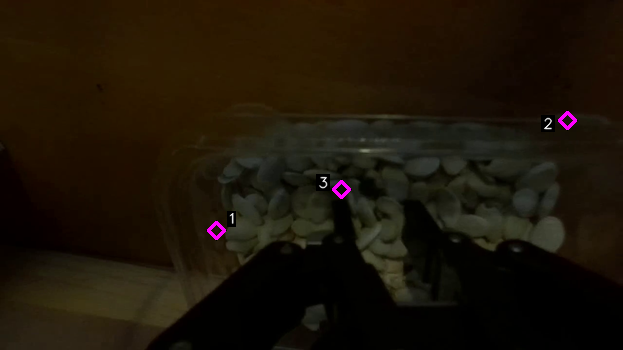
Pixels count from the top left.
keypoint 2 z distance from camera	6.5 inches
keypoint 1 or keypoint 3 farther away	Keypoint 1
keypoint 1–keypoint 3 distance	2.9 inches
